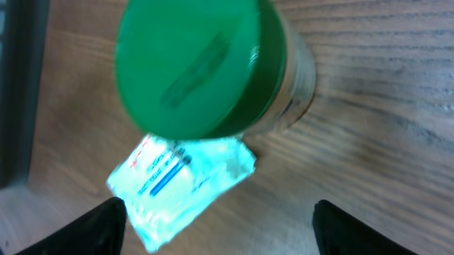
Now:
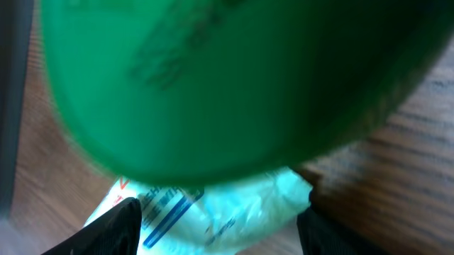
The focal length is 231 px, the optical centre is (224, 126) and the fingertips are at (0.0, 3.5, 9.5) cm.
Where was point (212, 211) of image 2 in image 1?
[196, 169]
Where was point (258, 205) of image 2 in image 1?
[224, 168]
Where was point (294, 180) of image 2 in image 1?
[248, 155]
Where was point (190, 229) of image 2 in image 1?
[181, 182]
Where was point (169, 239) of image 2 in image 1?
[168, 188]
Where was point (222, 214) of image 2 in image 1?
[202, 172]
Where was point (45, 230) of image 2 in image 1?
[62, 194]
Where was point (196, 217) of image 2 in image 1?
[185, 174]
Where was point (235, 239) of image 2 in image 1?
[209, 188]
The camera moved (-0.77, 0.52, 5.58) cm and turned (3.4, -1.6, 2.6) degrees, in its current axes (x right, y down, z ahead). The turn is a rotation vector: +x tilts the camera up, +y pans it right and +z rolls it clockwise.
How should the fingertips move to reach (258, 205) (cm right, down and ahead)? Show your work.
Match in image 1: (224, 168)
Lens distortion: small
Without the rotation = (224, 168) rotated by (-3.4, 1.6, -2.6) degrees = (233, 182)
Shift in x = 233 - 258 = -25 px
Pixels from centre = 233 - 224 = 9 px
Depth = (focal length * move right - pixels from centre * move ahead) / shift = (231 * (-0.77) - 9 * 5.58) / (-25) = (-177.87 - 50.22) / (-25) = -228.09 / (-25) = 9.1 cm
Right of the camera = (x - centre x) * depth / focal length = (258 - 224) * 9.1 / 231 = 1.3 cm
Down from the camera = (y - centre y) * depth / focal length = (205 - 126) * 9.1 / 231 = 3.1 cm
From the fingertips = (right, down, depth) - fingertips = (1.3, 3.1, 9.1) - (0.0, 3.5, 9.5) = (1.3, -0.4, -0.4) cm
If I closed now, would that point be between the fingertips? yes
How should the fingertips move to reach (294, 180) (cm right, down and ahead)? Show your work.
Match in image 1: (248, 155)
Lens distortion: small
Without the rotation = (248, 155) rotated by (-3.4, 1.6, -2.6) degrees = (256, 168)
Shift in x = 256 - 294 = -38 px
Pixels from centre = 256 - 224 = 32 px
Depth = (focal length * move right - pixels from centre * move ahead) / shift = (231 * (-0.77) - 32 * 5.58) / (-38) = (-177.87 - 178.56) / (-38) = -356.43 / (-38) = 9.4 cm
Right of the camera = (x - centre x) * depth / focal length = (294 - 224) * 9.4 / 231 = 2.8 cm
Down from the camera = (y - centre y) * depth / focal length = (180 - 126) * 9.4 / 231 = 2.2 cm
From the fingertips = (right, down, depth) - fingertips = (2.8, 2.2, 9.4) - (0.0, 3.5, 9.5) = (2.8, -1.3, -0.1) cm
If I closed now, would that point be between the fingertips? maybe
